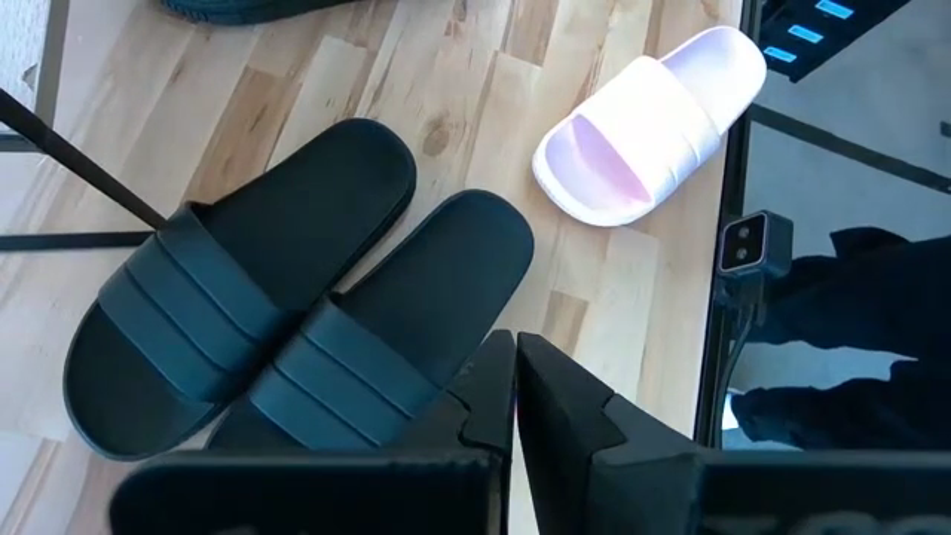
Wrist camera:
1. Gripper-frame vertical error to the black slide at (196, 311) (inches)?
2.1 inches down.
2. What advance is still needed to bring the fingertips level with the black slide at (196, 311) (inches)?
About 5.4 inches.
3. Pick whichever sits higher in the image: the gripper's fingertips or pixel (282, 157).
Pixel (282, 157).
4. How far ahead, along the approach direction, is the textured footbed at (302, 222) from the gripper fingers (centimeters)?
About 20.1 centimeters.
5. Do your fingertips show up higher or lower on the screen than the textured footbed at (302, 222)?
Lower.
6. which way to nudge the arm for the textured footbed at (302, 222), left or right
Left.
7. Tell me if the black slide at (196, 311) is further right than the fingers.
No.
